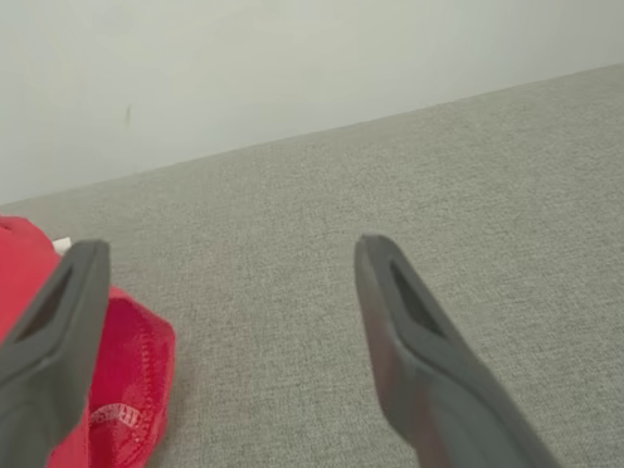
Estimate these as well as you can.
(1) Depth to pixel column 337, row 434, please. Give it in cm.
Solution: About 21.1 cm.
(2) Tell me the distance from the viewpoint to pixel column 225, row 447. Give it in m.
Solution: About 0.213 m.
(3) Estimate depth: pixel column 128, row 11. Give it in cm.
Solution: About 55.0 cm.
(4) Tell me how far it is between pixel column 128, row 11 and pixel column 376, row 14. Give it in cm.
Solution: About 22.6 cm.
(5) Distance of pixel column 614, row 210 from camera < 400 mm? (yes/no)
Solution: Yes.
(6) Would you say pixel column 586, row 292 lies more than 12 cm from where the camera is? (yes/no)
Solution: Yes.
